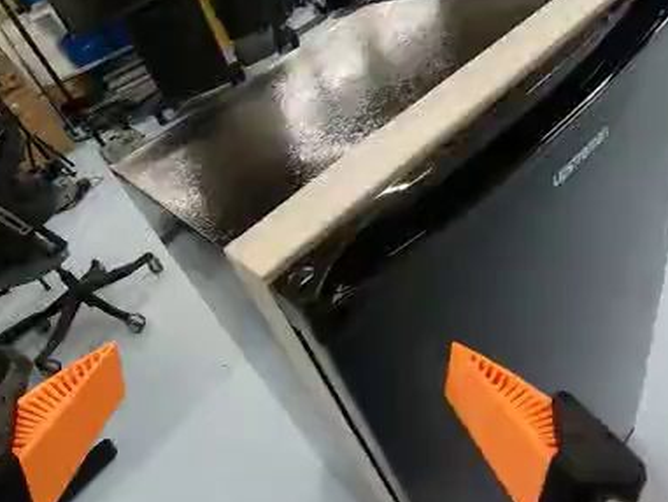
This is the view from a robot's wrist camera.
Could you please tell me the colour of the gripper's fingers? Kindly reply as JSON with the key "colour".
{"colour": "orange"}
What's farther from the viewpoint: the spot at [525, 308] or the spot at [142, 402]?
spot at [142, 402]
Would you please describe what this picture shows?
A gripper is held in front of a dark appliance with a shiny top, with a wheeled chair base and assorted clutter on the floor behind it.
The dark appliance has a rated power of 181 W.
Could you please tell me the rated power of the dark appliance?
181 W
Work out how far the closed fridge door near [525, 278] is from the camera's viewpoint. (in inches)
12.8
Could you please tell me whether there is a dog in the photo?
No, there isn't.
